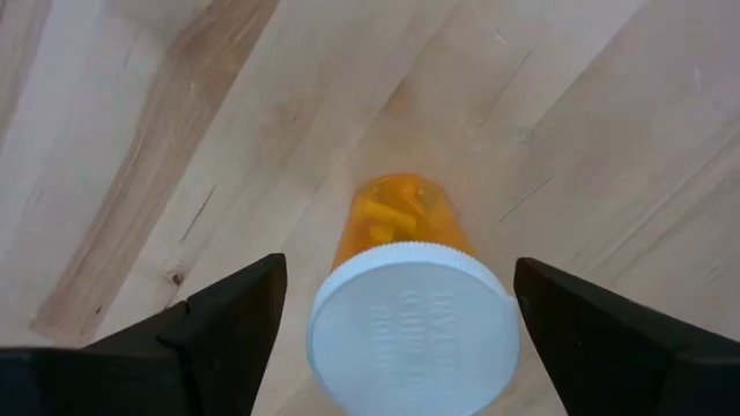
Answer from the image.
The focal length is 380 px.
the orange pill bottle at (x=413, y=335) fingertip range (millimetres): 36
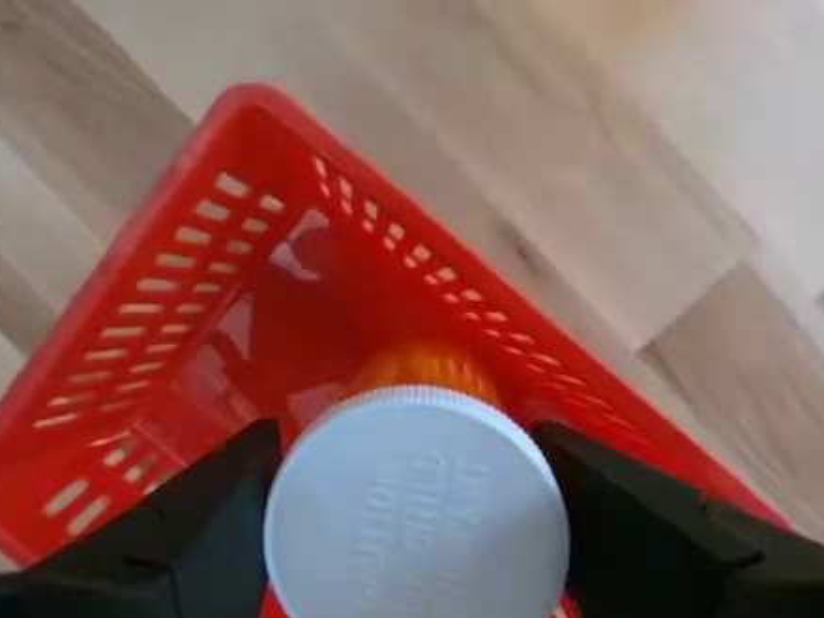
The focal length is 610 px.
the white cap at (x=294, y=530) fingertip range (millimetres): 33
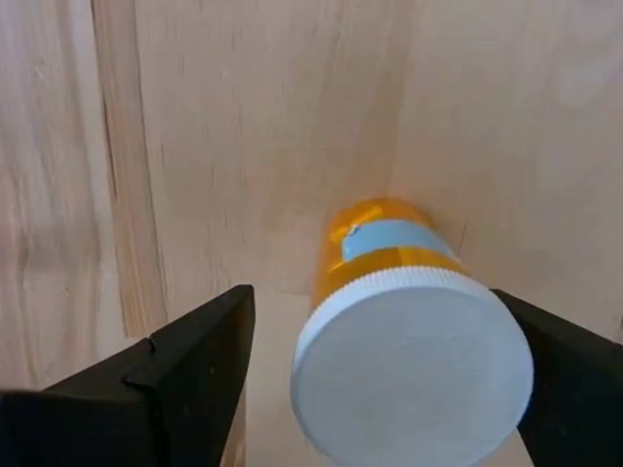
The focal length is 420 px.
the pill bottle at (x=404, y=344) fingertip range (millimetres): 40
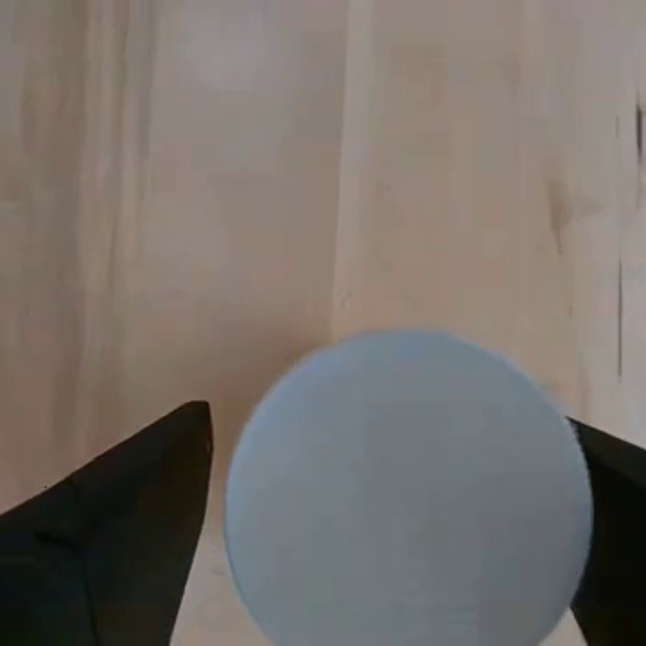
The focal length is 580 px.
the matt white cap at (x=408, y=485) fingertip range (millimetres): 41
